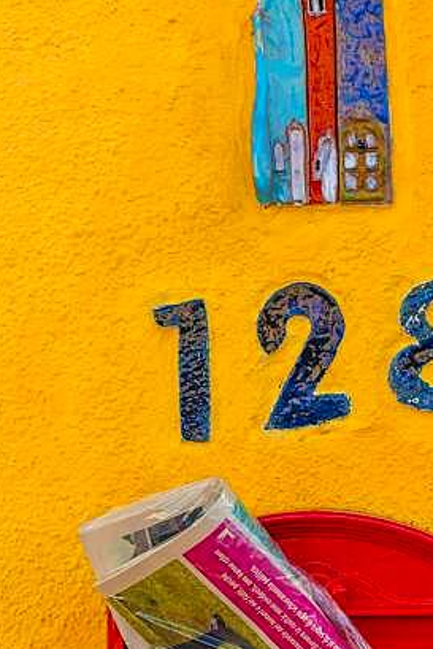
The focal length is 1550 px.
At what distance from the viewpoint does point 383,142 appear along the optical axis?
2.37m

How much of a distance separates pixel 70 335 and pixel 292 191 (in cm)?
39

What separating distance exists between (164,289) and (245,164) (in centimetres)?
22

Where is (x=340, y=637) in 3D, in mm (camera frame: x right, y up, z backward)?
(154, -386, -1909)

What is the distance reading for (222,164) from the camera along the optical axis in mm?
2369

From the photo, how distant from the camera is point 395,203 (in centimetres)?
236

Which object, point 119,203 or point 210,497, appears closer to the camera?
point 210,497

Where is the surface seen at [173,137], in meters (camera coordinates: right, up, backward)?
(-0.07, 0.28, -2.38)

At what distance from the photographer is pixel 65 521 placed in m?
2.28

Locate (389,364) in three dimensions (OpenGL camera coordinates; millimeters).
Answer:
(255, -60, -2320)

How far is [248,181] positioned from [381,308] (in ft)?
0.91

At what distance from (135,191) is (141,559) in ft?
2.41

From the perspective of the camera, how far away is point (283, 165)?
2.36m

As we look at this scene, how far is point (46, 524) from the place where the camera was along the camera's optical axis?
2283 millimetres

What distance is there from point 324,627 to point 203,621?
0.15 m

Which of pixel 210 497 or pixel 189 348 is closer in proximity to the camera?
pixel 210 497

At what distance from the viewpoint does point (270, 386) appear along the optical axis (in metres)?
2.32

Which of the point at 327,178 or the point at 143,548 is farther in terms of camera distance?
the point at 327,178

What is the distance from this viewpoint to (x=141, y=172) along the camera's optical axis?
237cm

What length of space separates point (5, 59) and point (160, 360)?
0.52 m

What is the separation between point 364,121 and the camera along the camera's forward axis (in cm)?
237
